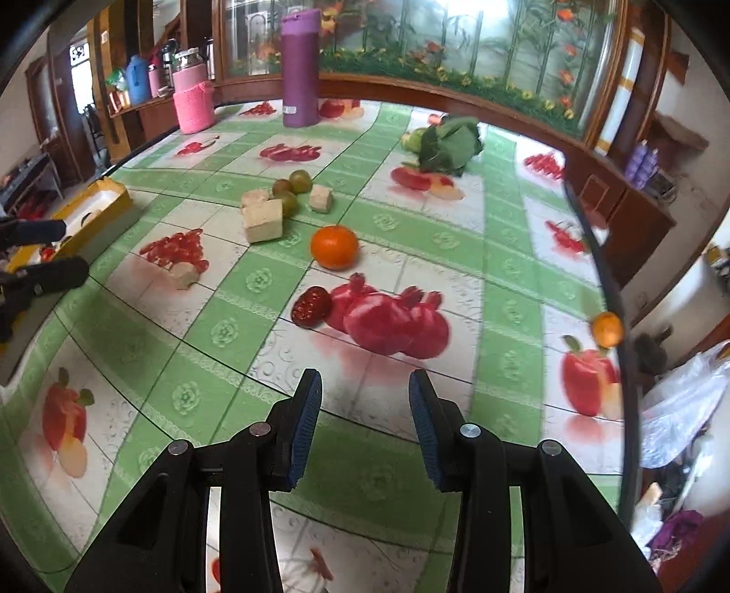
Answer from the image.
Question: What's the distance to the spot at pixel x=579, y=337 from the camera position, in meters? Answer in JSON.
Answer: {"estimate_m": 0.191}

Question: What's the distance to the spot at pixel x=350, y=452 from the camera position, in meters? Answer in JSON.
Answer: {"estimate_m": 0.136}

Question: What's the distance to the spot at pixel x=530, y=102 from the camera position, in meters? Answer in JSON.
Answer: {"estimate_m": 0.795}

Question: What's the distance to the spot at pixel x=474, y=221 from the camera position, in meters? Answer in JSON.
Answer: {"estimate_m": 0.267}

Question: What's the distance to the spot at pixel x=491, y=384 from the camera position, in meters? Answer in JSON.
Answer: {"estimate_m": 0.165}

